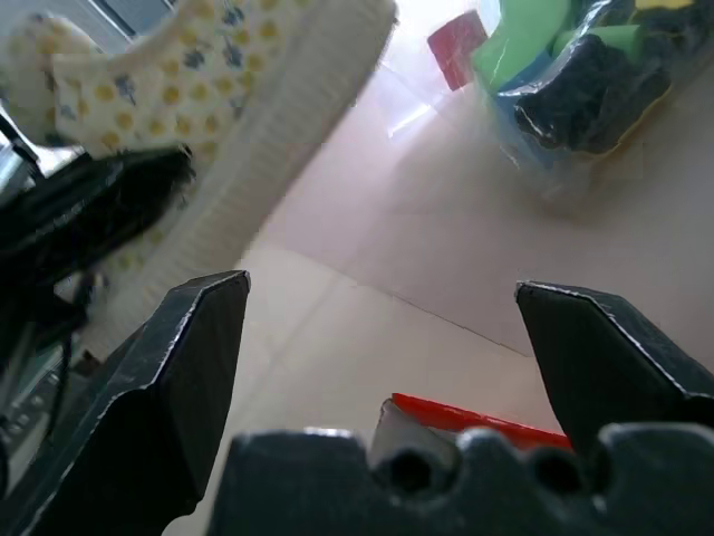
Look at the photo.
Input: Say which is nearer to the lens: the spot at (245, 284) or the spot at (637, 315).
Output: The spot at (637, 315).
Input: For the spot at (69, 266) and the spot at (374, 240), whose distance to the camera is larger?
Output: The spot at (374, 240).
Input: What's the range from the camera to the spot at (569, 363)?
Output: 3.2 in.
Input: From where the camera is, is the spot at (132, 134) the more distant one compared to the spot at (580, 438)?
Output: Yep.
